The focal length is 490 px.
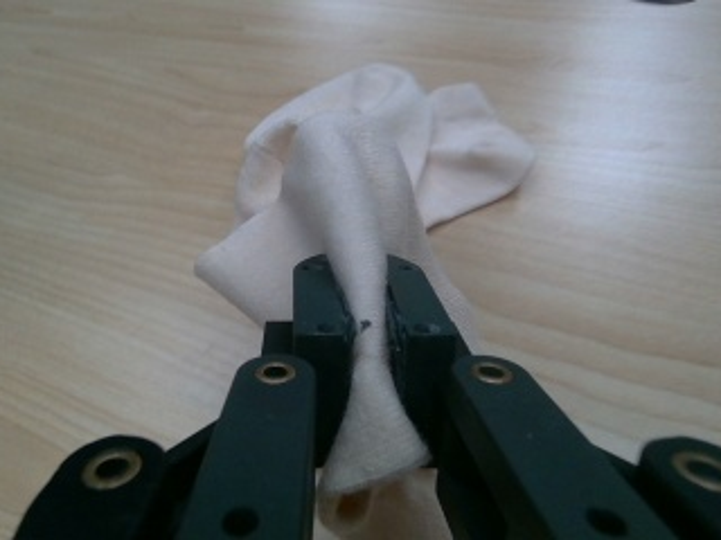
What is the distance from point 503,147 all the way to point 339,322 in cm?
16.8

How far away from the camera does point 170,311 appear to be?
7.30 inches

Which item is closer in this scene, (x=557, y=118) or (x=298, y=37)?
(x=557, y=118)

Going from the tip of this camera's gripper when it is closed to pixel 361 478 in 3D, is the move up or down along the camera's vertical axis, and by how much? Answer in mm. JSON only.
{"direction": "down", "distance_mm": 25}

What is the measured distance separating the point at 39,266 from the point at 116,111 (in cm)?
11.6

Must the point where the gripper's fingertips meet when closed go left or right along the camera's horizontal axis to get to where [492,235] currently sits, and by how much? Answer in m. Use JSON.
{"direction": "right", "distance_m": 0.054}

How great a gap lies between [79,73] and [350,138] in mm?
297

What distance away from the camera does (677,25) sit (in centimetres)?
29.5

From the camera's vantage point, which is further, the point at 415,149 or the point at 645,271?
the point at 415,149

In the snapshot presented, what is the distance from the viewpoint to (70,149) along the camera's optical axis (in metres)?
0.253

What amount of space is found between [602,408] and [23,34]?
437 mm

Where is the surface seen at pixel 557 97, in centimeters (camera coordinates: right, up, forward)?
(9.9, 8.8, 25.8)

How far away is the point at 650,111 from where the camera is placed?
24.8cm

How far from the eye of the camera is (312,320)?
72 mm

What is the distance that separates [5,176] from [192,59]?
0.438 ft

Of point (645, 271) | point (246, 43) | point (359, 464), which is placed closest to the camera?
point (359, 464)

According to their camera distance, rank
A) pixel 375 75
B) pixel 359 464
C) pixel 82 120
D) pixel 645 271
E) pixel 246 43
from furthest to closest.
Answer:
pixel 246 43
pixel 82 120
pixel 375 75
pixel 645 271
pixel 359 464

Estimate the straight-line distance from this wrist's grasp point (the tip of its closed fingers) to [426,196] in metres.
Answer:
0.110

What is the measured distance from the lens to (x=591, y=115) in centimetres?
24.8

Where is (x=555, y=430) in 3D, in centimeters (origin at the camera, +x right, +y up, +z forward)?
(2.2, -1.9, 5.9)

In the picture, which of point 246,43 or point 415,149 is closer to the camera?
point 415,149

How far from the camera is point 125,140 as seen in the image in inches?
10.05

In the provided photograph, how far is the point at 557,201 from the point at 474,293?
61 mm

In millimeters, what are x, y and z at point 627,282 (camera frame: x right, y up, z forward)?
(96, -5, 186)

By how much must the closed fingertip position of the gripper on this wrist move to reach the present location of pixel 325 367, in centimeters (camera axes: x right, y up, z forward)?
(-0.3, -0.8, -4.1)

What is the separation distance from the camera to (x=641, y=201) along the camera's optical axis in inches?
8.32

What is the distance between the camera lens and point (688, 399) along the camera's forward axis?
15.9cm
